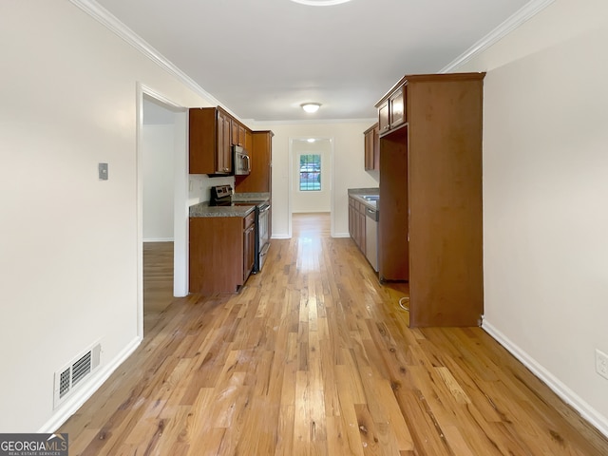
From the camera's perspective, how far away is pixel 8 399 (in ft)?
4.69

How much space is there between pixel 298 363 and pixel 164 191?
5.61 meters

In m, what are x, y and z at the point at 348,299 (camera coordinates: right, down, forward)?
(0.48, 0.77, 3.51)

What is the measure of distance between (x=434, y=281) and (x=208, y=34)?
2718 mm

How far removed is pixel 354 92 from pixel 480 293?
299 centimetres

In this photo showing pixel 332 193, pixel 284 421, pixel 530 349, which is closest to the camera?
pixel 284 421

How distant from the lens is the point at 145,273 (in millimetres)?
4633

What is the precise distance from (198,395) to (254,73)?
3.10 metres

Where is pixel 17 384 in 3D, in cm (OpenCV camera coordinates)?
(-130, 71, 148)

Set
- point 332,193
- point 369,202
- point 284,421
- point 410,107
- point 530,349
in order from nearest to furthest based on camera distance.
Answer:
point 284,421 → point 530,349 → point 410,107 → point 369,202 → point 332,193

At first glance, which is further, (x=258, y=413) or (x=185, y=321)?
(x=185, y=321)

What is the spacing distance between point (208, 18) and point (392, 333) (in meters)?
2.77

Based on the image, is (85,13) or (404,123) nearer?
(85,13)

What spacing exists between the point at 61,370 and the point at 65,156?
3.77ft

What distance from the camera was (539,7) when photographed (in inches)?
79.6

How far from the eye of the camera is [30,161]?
5.04 feet

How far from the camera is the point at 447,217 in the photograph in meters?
2.78

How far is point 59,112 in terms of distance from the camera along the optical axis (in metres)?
1.71

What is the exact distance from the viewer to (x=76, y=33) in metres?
1.85

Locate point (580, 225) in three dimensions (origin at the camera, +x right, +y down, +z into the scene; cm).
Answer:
(150, -1, 177)

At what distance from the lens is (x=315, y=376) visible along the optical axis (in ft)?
6.96

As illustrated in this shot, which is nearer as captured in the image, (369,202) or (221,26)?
(221,26)

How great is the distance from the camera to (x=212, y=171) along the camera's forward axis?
3627mm
